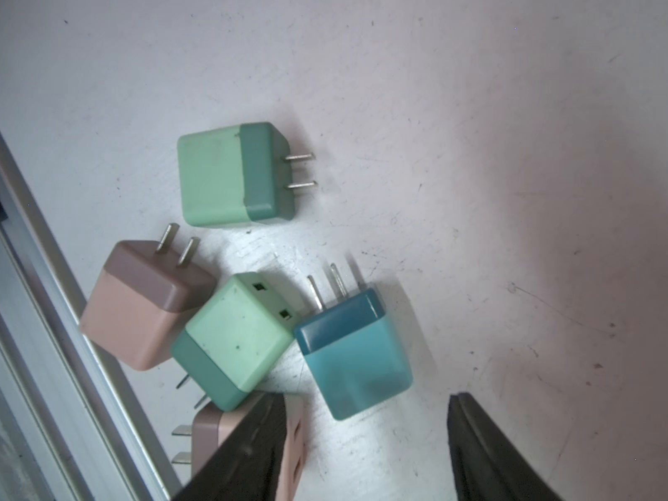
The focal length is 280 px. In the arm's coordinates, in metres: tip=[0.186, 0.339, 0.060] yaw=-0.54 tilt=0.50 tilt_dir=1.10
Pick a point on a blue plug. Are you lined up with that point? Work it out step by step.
Blue plug: at (347, 340)
Spot straight below the gripper: (377, 377)
Gap right in the image ≈ -0.013 m
Gap up in the image ≈ 0.016 m
Image right, in the arm's axes = (cos(yaw), sin(yaw)) = (cos(-0.54), sin(-0.54)) = (0.858, -0.514)
Image up, in the arm's axes = (-sin(yaw), cos(yaw)) = (0.514, 0.858)
Move = gap right * image right + gap up * image up = -0.013 * (0.858, -0.514) + 0.016 * (0.514, 0.858) = (-0.003, 0.020) m
Goal = tip + move = (0.186, 0.339) + (-0.003, 0.020) = (0.183, 0.359) m
Distance to move = sqrt((-0.003)^2 + 0.020^2) = 0.02022 m
Lined up (within 0.02 m)? 0.02022 >= 0.02, so no
